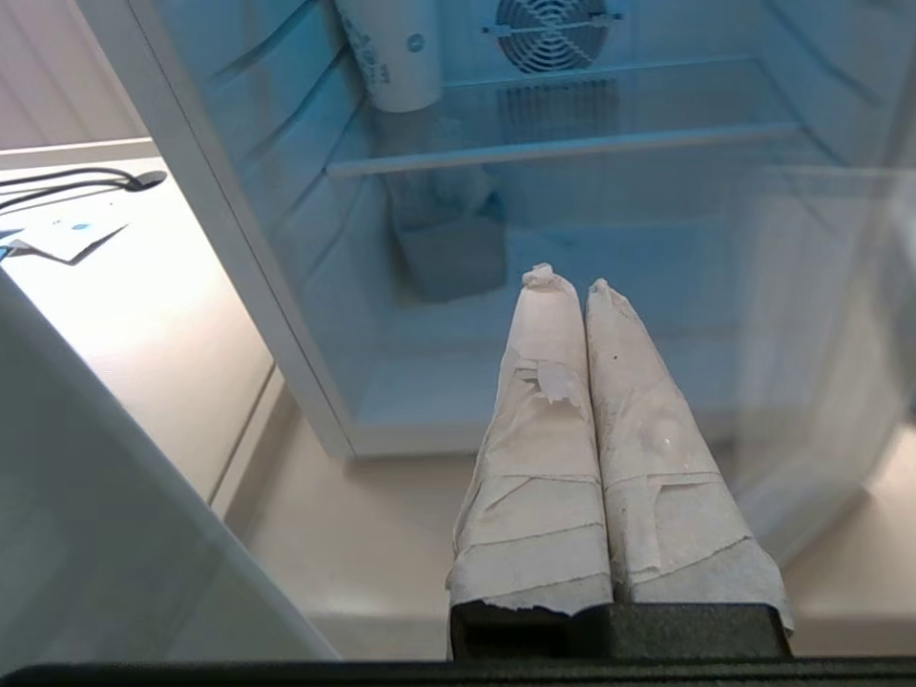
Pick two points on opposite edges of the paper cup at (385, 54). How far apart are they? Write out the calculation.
True size ≈ 5.6 cm
Opposite edges: (355, 57), (439, 51)
Apparent size = √((439 − 355)² + (57 − 51)²) = 84 px
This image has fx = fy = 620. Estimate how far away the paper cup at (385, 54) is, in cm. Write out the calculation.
Distance from the camera = focal length × true size / apparent size = 620 × 5.6 / 84 = 41.3 cm
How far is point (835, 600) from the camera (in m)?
0.37
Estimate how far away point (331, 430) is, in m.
0.45
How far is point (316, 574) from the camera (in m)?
0.42
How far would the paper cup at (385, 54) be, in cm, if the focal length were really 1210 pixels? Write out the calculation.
Distance from the camera = focal length × true size / apparent size = 1210 × 5.6 / 84 = 80.7 cm
